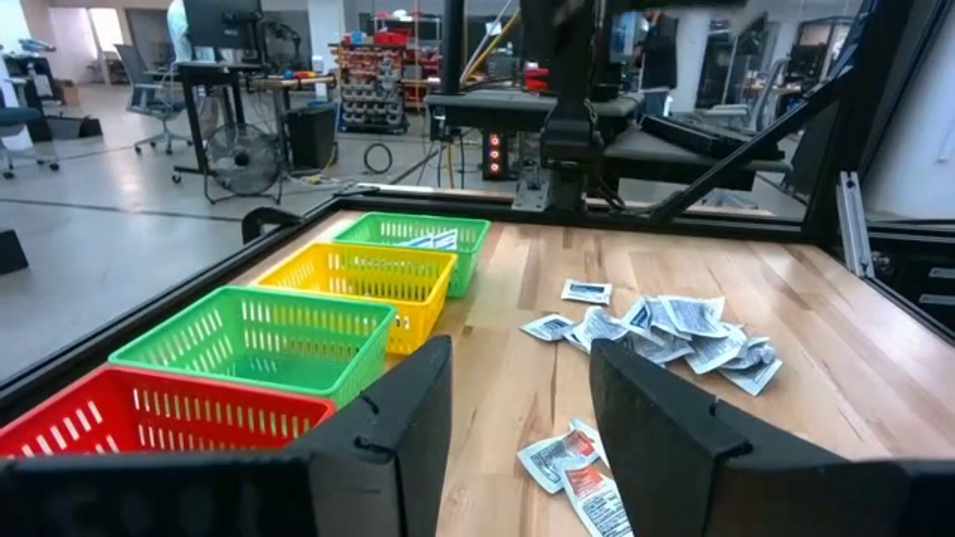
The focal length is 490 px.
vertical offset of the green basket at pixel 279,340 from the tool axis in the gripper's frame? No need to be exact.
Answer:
It's 5 inches down in the gripper's frame.
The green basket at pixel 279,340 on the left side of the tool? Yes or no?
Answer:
Yes.
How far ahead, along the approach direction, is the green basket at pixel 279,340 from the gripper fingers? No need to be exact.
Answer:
Around 10 inches to go.
